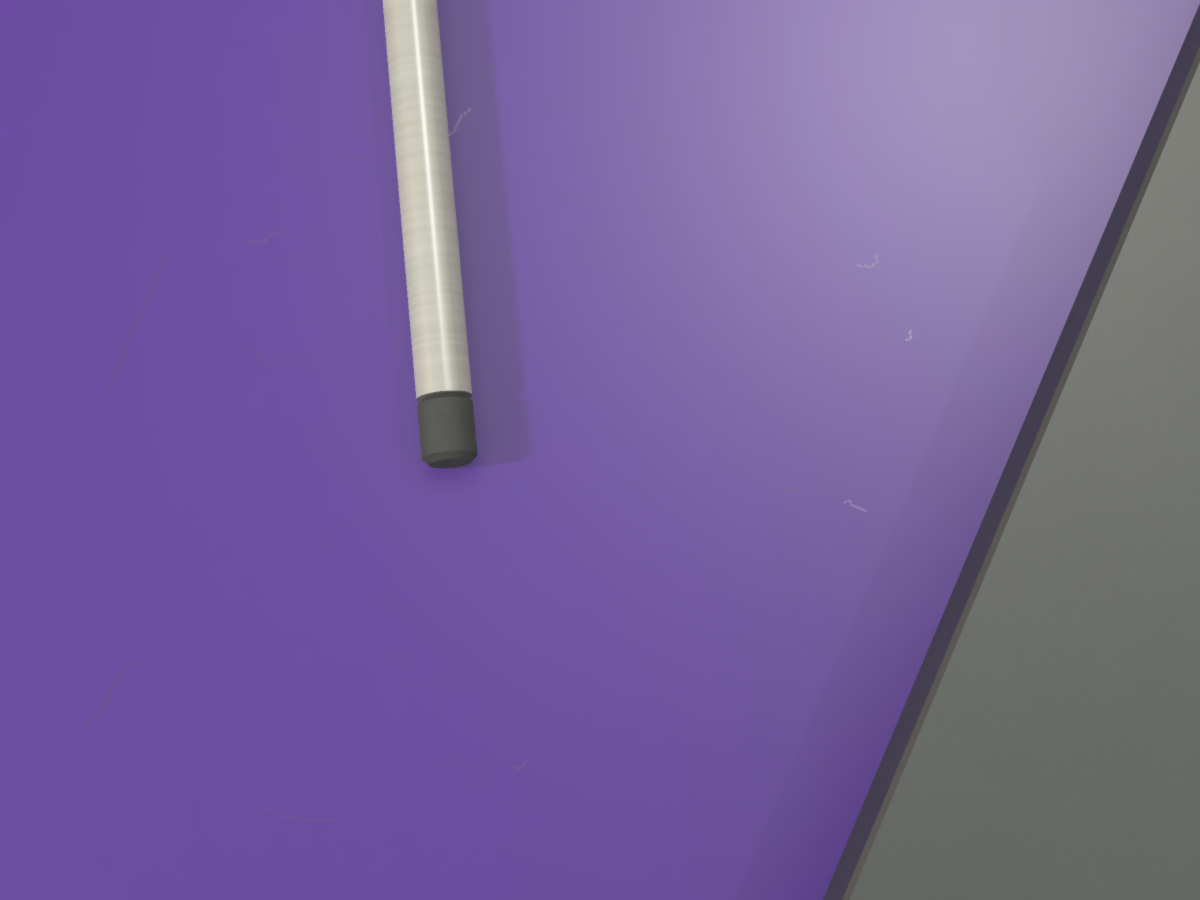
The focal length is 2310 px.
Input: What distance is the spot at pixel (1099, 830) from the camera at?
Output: Looks like 12.0 inches.
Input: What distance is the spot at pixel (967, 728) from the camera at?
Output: 12.1 inches from the camera.
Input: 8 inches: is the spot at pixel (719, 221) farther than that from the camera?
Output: Yes
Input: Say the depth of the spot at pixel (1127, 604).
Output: About 12.2 inches from the camera.
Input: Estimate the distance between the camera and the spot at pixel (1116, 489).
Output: About 12.4 inches.
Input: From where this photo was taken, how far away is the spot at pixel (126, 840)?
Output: It's 13.1 inches away.
